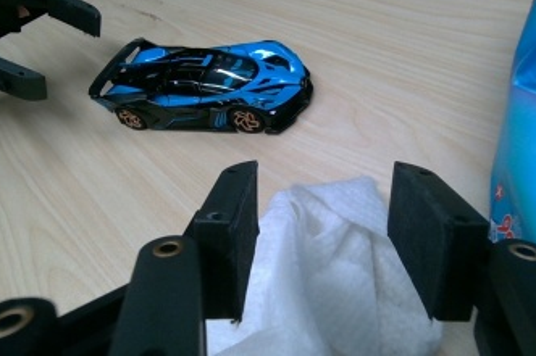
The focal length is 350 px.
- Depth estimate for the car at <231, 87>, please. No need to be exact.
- Somewhere near 22 cm.
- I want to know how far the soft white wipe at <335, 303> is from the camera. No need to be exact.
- 14 cm or so.
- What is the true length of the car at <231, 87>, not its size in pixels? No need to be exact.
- I make the car at <231, 87> about 15 cm.
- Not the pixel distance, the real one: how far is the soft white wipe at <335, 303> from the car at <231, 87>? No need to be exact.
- My estimate is 14 cm.
